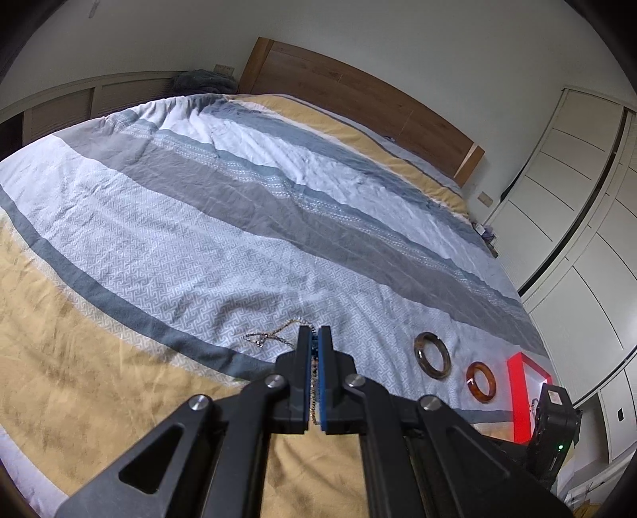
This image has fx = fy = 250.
Operator: I need to know which is nearer the camera, the spot at pixel (287, 332) or the spot at pixel (341, 236).
Robot: The spot at pixel (287, 332).
Operator: How far is the spot at pixel (470, 302) from where the picture was taken (centimeters)?
Robot: 48.4 cm.
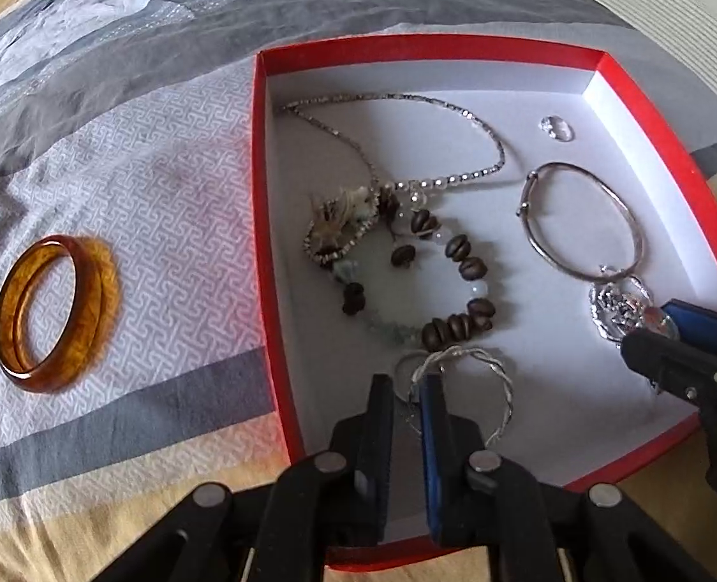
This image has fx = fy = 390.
Operator: I need to know which is nearer the camera, the spot at pixel (136, 206) or the spot at pixel (546, 489).
Robot: The spot at pixel (546, 489).
Operator: How far is the spot at pixel (686, 78) from where the picture was taken (centimeters)?
Robot: 26.1 cm.
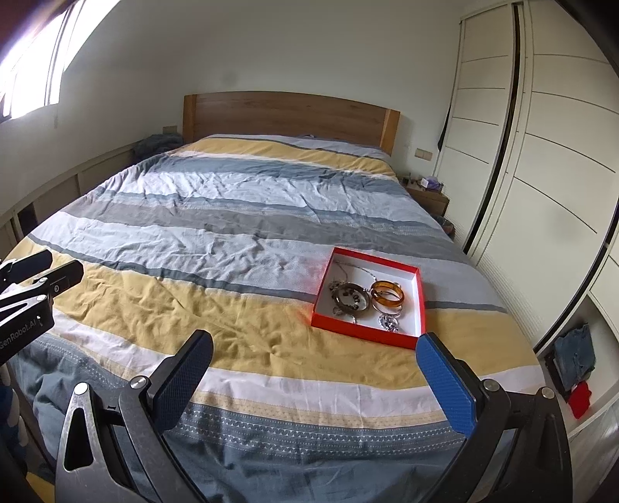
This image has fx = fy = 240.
Operator: I need to know which is nearer the camera, the spot at pixel (303, 229) or the spot at pixel (271, 383).
Robot: The spot at pixel (271, 383).
Operator: How far is the spot at pixel (389, 267) from where the picture was taken (centimeters)?
Robot: 53.7 cm.
